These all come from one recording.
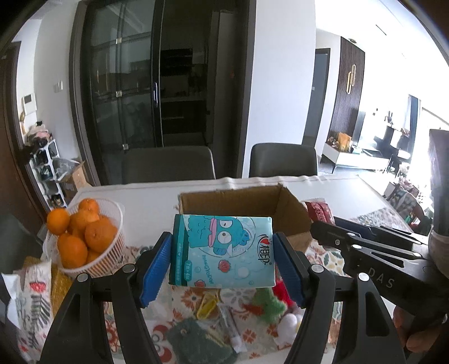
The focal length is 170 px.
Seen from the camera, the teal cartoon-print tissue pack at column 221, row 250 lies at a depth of 11 cm.
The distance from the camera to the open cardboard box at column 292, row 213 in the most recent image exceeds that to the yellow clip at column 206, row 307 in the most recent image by 8 cm.
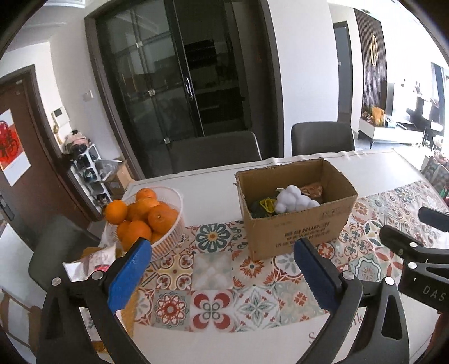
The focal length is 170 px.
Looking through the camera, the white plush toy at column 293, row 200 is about 33 cm away.
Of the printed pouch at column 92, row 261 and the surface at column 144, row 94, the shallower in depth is the printed pouch at column 92, row 261.
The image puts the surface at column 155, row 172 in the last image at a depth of 179 cm.
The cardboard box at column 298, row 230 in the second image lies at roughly 30 cm from the camera.
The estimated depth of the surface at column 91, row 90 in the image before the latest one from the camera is 98 cm.
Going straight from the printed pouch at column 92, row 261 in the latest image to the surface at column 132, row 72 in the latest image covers 156 cm.
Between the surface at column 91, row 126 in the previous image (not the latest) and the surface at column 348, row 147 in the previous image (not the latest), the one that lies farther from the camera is the surface at column 348, row 147 in the previous image (not the latest).
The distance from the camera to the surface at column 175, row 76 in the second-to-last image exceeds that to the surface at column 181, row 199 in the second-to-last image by 236 cm.
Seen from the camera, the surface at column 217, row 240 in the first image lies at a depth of 11 cm.
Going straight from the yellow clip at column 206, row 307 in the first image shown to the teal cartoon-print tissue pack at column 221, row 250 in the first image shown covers 24 cm.
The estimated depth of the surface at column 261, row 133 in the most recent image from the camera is 167 cm.
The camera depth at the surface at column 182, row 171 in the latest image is 72 cm.
